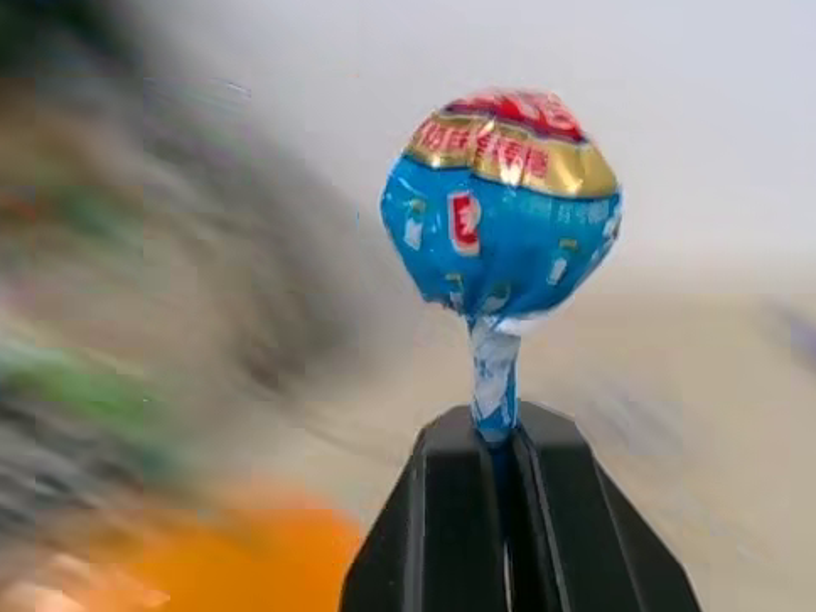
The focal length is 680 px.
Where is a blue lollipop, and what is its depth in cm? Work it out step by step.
Pixel: (501, 198)
Endpoints: (423, 297), (621, 206)
Apparent size = √((621 - 423)² + (297 - 206)²) = 218 px
Real size ≈ 2.8 cm
Depth = focal length × real size / apparent size = 680 × 2.8 / 218 = 8.7 cm
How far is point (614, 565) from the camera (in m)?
0.065
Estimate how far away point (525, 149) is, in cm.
8.4
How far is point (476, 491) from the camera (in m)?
0.074
